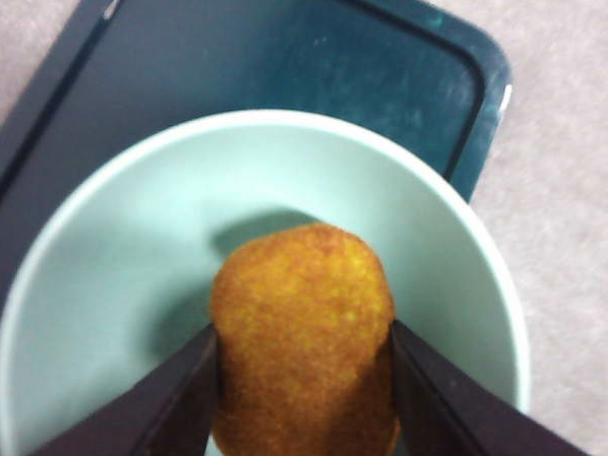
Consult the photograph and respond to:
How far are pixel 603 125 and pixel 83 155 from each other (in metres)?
0.21

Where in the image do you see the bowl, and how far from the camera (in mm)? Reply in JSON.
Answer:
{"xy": [96, 316], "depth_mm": 132}

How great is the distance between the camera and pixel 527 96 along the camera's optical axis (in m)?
0.19

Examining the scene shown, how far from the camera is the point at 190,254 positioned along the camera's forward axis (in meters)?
0.16

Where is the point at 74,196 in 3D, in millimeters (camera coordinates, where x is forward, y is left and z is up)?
(109, 54, 7)

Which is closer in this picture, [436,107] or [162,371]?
[162,371]

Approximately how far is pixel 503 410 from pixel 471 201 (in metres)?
0.12

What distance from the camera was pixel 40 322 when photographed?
109mm

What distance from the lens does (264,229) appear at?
161mm

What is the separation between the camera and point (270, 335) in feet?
0.37

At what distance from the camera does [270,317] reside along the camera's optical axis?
112 mm

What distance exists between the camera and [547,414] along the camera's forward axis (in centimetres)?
17.1

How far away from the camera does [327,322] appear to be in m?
0.11

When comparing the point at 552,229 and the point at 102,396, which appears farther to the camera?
the point at 552,229

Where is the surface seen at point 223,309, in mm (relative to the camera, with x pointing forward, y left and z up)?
(117, 20, -21)

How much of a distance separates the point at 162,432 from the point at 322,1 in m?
0.17

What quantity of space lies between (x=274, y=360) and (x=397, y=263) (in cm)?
5.4

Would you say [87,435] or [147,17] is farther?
[147,17]
